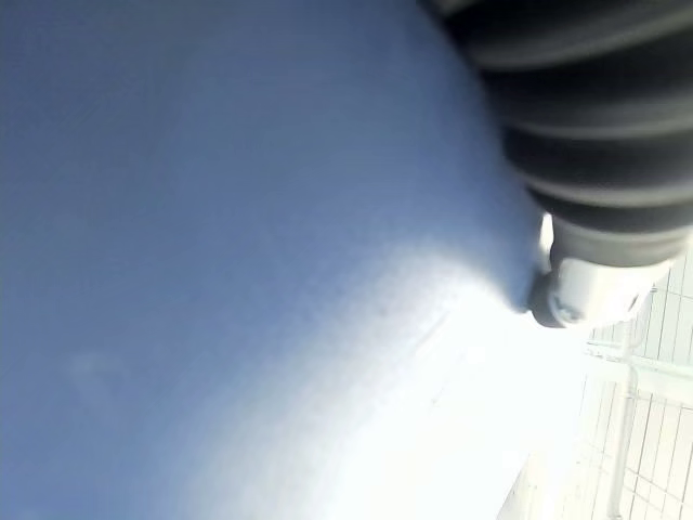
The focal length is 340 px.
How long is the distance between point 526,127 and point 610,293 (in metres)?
0.059

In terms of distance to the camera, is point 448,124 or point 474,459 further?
point 474,459

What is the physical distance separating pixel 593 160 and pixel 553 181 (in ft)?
0.061

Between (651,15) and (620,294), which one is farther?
(620,294)

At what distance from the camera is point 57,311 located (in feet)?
0.123

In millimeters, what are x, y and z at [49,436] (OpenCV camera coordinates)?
(-34, 17, 38)

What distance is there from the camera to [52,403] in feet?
0.124

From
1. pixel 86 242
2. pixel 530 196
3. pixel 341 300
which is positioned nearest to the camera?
pixel 86 242

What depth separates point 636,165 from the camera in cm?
8.8

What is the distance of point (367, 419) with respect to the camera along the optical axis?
0.226 feet

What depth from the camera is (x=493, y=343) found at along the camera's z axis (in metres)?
0.095

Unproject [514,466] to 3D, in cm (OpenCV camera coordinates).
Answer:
(5.7, 6.7, 12.2)

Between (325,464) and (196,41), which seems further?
(325,464)

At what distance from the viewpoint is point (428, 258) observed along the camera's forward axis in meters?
0.071

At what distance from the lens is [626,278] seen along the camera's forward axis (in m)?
0.117

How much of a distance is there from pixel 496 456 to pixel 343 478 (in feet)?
0.211

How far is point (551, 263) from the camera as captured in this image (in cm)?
10.6

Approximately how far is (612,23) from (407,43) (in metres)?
0.050

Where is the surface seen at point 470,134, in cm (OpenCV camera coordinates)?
(2.5, -3.1, 7.4)

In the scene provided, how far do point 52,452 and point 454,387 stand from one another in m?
0.076

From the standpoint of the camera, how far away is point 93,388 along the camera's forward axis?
4.0cm

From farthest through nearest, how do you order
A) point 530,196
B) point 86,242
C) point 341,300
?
point 530,196 → point 341,300 → point 86,242
